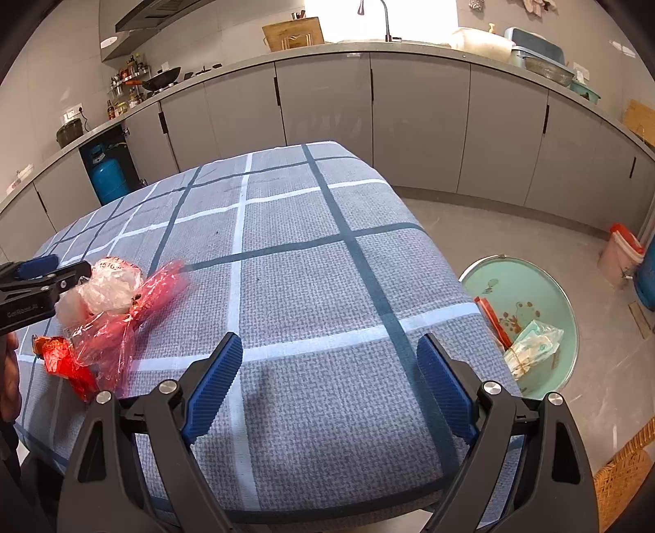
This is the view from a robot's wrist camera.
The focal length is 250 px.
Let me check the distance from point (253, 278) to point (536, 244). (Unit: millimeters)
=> 1280mm
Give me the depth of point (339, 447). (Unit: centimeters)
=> 10.7cm
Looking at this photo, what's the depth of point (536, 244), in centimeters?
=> 90.7cm
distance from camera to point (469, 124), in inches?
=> 33.1in
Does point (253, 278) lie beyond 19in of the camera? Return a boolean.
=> false
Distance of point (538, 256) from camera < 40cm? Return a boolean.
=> false
